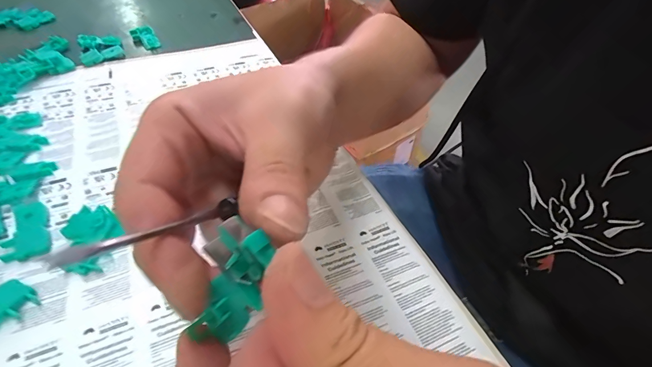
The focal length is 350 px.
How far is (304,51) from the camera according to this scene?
1048mm

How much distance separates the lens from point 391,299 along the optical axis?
0.22m

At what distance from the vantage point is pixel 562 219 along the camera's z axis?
205 mm

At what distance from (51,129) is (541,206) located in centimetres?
38.9

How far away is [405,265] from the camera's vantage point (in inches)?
9.21

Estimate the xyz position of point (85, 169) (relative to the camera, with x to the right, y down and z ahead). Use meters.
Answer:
(-0.190, -0.011, 0.276)

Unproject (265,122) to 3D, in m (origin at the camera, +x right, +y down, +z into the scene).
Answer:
(-0.022, -0.022, 0.127)

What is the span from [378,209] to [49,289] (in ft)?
0.72

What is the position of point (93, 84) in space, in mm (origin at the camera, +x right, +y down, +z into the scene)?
(-238, -101, 355)

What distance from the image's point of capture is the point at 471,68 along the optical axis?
0.36 metres

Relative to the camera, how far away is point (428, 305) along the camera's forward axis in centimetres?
21.5

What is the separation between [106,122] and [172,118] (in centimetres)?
23.6

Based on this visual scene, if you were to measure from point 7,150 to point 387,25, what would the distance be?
33.6cm

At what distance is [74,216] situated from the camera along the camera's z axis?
24.1cm

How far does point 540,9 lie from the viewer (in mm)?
338

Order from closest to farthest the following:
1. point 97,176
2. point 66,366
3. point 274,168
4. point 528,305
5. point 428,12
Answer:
point 274,168, point 66,366, point 528,305, point 97,176, point 428,12

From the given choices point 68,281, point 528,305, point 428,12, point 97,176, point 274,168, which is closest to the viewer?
point 274,168

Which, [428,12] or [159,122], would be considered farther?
[428,12]

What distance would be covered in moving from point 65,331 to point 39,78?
0.28 metres

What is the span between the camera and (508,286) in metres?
0.26

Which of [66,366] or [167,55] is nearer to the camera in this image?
[66,366]

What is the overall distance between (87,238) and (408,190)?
293 millimetres

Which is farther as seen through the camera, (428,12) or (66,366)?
(428,12)
